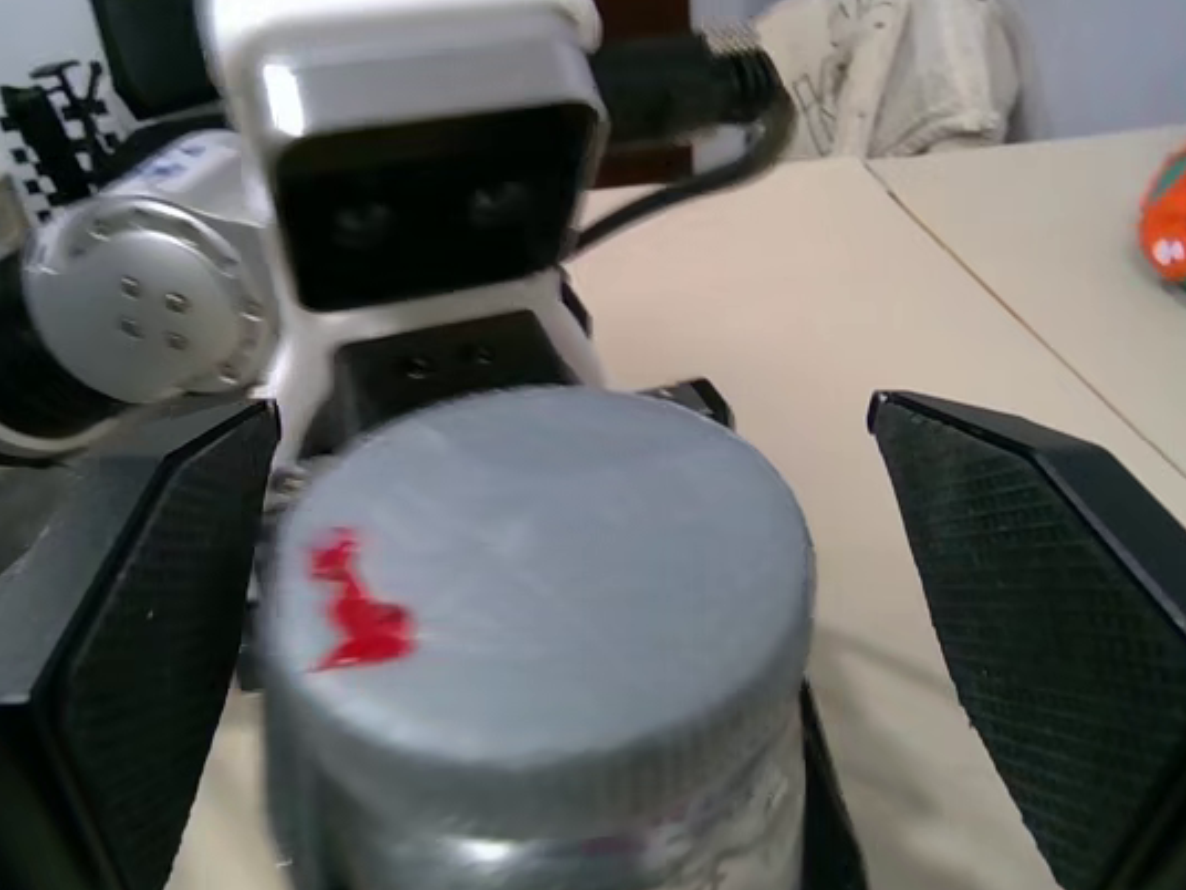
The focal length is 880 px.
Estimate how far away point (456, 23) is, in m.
0.103
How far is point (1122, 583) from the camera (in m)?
0.062
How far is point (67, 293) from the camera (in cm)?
21.7
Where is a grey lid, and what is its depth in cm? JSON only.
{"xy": [596, 559], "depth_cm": 7.0}
